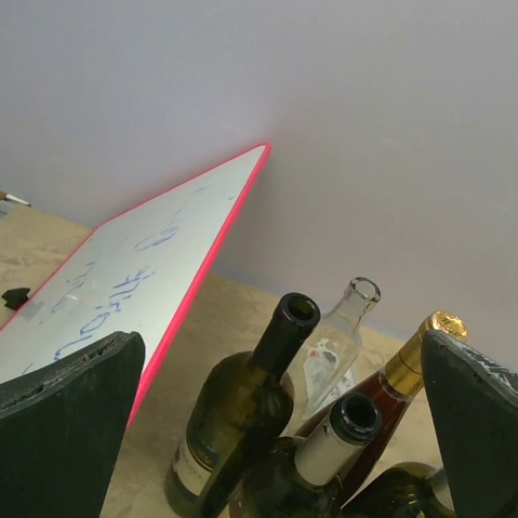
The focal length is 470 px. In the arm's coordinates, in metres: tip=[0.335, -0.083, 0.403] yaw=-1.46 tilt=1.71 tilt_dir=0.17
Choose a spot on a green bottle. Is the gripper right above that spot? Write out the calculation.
Green bottle: at (241, 412)
Going straight down, the gripper lands: below the image
Offset right in the image ≈ 0.034 m
Offset up in the image ≈ 0.099 m
Image right, in the arm's axes = (cos(yaw), sin(yaw)) = (cos(-1.46), sin(-1.46)) = (0.111, -0.994)
Image up, in the arm's axes = (-sin(yaw), cos(yaw)) = (0.994, 0.111)
Move = offset right × image right + offset up × image up = 0.034 × (0.111, -0.994) + 0.099 × (0.994, 0.111) = (0.102, -0.023) m
Target = tip + move = (0.335, -0.083) + (0.102, -0.023) = (0.437, -0.106) m
Length of the move = √(0.102² + (-0.023)²) = 0.105 m
Lined up (within 0.02 m)? 0.105 ≥ 0.02, so no
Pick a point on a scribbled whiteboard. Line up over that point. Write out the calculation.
Scribbled whiteboard: at (123, 286)
Going straight down, the gripper lands: below the image
Offset right in the image ≈ -0.081 m
Offset up in the image ≈ 0.203 m
Image right, in the arm's axes = (cos(yaw), sin(yaw)) = (cos(-1.46), sin(-1.46)) = (0.111, -0.994)
Image up, in the arm's axes = (-sin(yaw), cos(yaw)) = (0.994, 0.111)
Move = offset right × image right + offset up × image up = -0.081 × (0.111, -0.994) + 0.203 × (0.994, 0.111) = (0.193, 0.103) m
Target = tip + move = (0.335, -0.083) + (0.193, 0.103) = (0.528, 0.020) m
Length of the move = √(0.193² + 0.103²) = 0.219 m
Lined up already (within 0.02 m)? 0.219 ≥ 0.02, so no
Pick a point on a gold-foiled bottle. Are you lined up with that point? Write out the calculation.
Gold-foiled bottle: at (390, 387)
Going straight down, the gripper lands: below the image
Offset right in the image ≈ 0.124 m
Offset up in the image ≈ 0.101 m
Image right, in the arm's axes = (cos(yaw), sin(yaw)) = (cos(-1.46), sin(-1.46)) = (0.111, -0.994)
Image up, in the arm's axes = (-sin(yaw), cos(yaw)) = (0.994, 0.111)
Move = offset right × image right + offset up × image up = 0.124 × (0.111, -0.994) + 0.101 × (0.994, 0.111) = (0.114, -0.112) m
Target = tip + move = (0.335, -0.083) + (0.114, -0.112) = (0.449, -0.195) m
Length of the move = √(0.114² + (-0.112)²) = 0.160 m
Lined up (within 0.02 m)? 0.160 ≥ 0.02, so no
